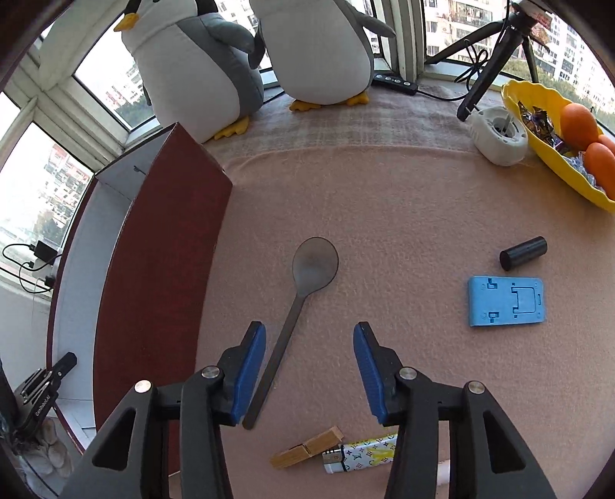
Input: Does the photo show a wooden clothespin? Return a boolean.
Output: true
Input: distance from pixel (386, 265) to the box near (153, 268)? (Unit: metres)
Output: 0.175 metres
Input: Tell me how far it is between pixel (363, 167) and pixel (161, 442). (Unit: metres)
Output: 0.240 metres
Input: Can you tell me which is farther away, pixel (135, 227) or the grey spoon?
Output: the grey spoon
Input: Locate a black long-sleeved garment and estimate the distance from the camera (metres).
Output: no black long-sleeved garment visible
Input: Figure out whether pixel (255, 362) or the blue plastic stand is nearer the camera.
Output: pixel (255, 362)
